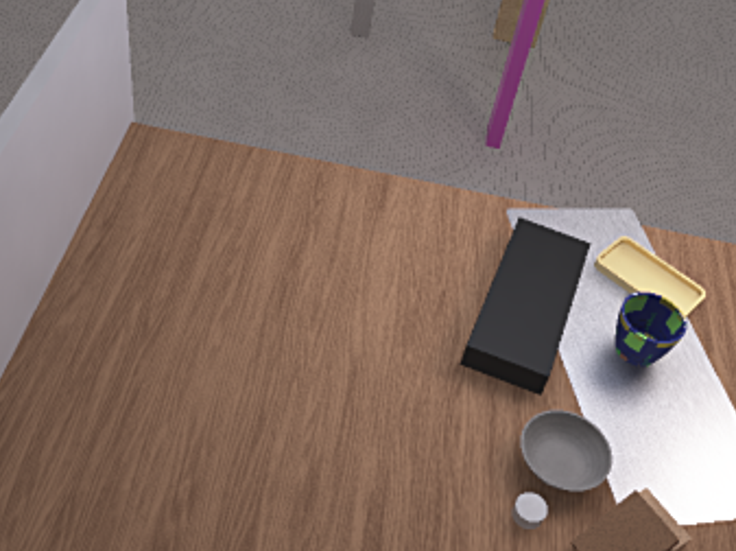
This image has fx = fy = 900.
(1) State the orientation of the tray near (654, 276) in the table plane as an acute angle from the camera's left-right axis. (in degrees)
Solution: 44
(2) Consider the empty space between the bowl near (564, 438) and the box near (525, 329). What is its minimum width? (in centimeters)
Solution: 4
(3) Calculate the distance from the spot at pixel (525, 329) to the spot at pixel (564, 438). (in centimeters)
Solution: 14
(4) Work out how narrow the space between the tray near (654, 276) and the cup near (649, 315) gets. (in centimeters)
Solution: 5
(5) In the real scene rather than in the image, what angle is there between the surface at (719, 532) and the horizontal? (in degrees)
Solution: 0
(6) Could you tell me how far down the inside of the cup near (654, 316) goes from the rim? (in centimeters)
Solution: 6
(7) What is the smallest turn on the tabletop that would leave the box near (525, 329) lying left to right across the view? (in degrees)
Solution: 69
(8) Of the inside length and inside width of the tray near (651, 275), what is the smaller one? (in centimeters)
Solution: 7
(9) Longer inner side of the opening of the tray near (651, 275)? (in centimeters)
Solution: 14
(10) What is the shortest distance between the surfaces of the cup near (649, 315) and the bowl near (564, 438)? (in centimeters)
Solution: 13
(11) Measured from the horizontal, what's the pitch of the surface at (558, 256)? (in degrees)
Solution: 0
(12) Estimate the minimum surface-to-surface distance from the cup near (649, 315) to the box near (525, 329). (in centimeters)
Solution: 6
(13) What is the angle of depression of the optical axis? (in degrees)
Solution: 46
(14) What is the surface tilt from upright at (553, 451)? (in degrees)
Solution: 89
